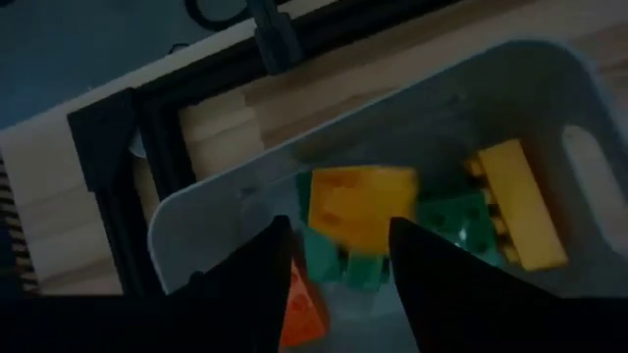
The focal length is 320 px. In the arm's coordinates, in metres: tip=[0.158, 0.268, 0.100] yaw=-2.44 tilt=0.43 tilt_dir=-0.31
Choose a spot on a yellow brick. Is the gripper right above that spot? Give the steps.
Yellow brick: at (358, 205)
Where the gripper would land: (359, 220)
Error right in the picture ≈ -0.001 m
Error up in the picture ≈ 0.007 m
Picture right, in the arm's axes = (cos(yaw), sin(yaw)) = (cos(-2.44), sin(-2.44)) = (-0.764, -0.645)
Picture up, in the arm's axes = (-sin(yaw), cos(yaw)) = (0.645, -0.764)
Move = error right · picture right + error up · picture up = -0.001 · (-0.764, -0.645) + 0.007 · (0.645, -0.764) = (0.005, -0.005) m
New position = tip + move = (0.158, 0.268) + (0.005, -0.005) = (0.163, 0.263) m
Length of the move = √(0.005² + (-0.005)²) = 0.007 m
Lined up (within 0.02 m)? 0.007 < 0.02, so yes
